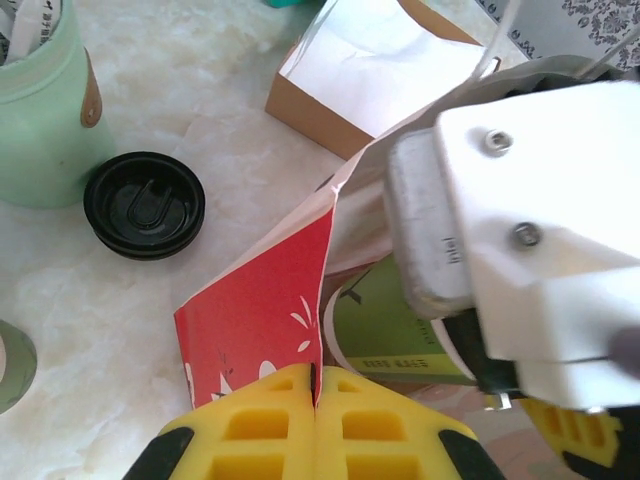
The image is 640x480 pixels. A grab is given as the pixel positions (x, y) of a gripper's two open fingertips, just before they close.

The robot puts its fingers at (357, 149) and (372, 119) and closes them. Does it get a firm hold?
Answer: No

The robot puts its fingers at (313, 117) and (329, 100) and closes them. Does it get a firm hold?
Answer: Yes

